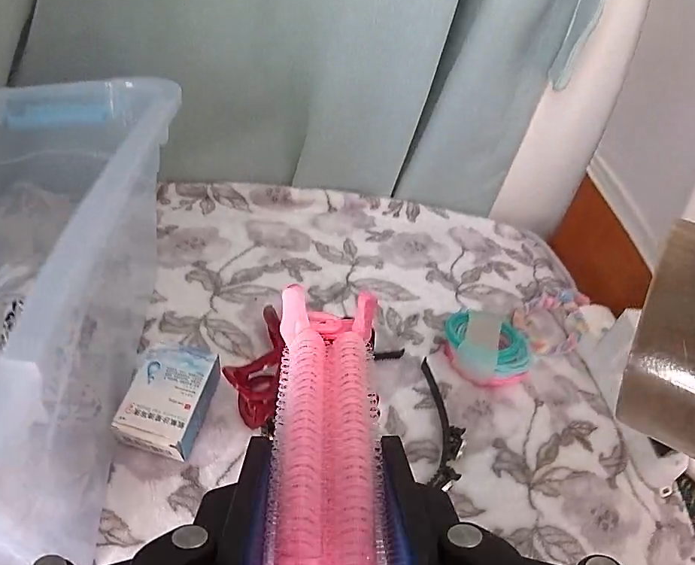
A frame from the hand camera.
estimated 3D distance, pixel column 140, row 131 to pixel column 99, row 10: 19 cm.
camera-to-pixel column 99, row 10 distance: 29 cm.
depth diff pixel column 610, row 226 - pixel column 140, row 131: 22 cm.
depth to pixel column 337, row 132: 43 cm.
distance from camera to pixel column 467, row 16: 36 cm.
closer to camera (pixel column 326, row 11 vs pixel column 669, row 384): Pixel column 669, row 384.
